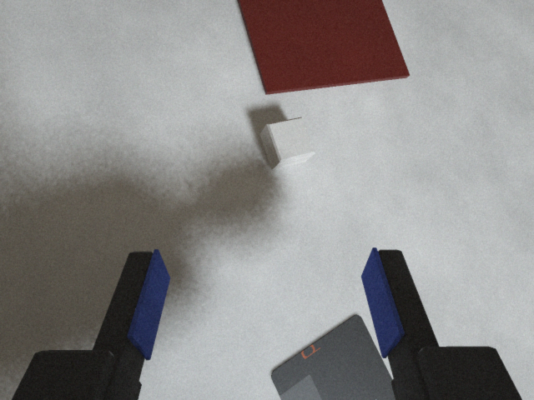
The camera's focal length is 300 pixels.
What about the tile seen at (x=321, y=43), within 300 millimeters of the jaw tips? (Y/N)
Y.

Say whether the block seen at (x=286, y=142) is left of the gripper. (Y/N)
N.

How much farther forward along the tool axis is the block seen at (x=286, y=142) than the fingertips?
Approximately 62 millimeters.

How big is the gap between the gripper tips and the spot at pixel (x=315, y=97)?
109 millimeters away.

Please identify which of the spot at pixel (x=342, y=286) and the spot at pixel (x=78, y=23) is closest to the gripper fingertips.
Closest is the spot at pixel (x=342, y=286).

